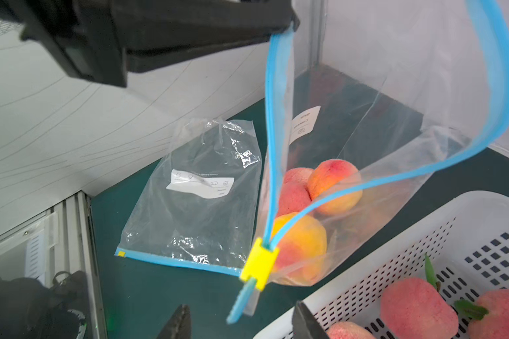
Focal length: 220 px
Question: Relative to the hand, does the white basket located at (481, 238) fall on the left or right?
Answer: Right

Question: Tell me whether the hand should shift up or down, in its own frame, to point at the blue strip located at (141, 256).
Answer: Down

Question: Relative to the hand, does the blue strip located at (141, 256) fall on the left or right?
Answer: Left

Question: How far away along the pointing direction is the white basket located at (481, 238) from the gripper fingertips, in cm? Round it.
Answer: 16 cm

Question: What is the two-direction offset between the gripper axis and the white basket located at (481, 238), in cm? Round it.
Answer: Right 30 cm, down 8 cm

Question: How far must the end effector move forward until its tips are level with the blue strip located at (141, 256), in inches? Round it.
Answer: 10 in

